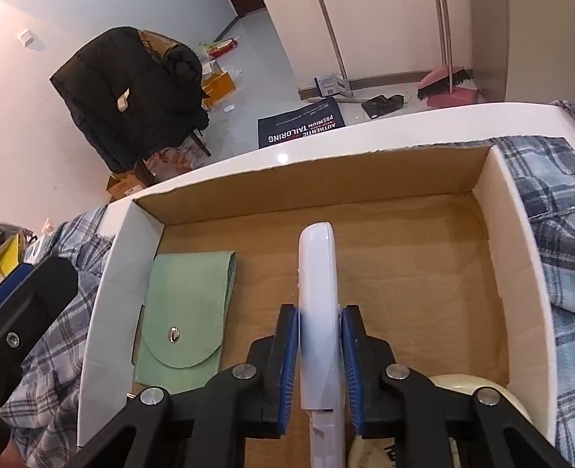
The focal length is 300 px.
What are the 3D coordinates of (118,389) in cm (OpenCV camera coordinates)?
(-11.7, 10.4, 16.2)

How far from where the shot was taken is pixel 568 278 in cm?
10.7

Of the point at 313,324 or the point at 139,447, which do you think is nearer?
the point at 139,447

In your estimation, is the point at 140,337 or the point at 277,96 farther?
the point at 277,96

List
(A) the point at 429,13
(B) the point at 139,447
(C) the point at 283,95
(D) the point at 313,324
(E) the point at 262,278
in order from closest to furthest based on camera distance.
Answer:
(B) the point at 139,447 < (D) the point at 313,324 < (E) the point at 262,278 < (A) the point at 429,13 < (C) the point at 283,95

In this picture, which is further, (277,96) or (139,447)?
(277,96)

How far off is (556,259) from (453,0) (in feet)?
4.659

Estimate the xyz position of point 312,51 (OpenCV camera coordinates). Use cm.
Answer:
(10.5, -91.4, 132.2)

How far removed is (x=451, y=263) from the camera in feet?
0.467

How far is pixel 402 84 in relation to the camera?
134.8cm

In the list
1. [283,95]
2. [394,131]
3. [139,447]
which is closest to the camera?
[139,447]

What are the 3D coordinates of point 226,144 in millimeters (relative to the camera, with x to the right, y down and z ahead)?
(-342, -493, 1611)

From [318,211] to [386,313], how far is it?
75 millimetres

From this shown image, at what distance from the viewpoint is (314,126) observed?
140.0 cm

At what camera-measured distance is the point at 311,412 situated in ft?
0.326

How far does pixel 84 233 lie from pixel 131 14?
2.512 metres

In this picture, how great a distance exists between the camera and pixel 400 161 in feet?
0.476

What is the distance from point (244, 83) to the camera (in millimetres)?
1986

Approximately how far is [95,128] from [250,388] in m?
1.453

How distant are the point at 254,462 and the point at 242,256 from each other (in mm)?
125

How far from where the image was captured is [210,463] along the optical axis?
4.6 cm

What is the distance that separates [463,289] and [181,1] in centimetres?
344.3

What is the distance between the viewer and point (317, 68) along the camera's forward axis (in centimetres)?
140.4
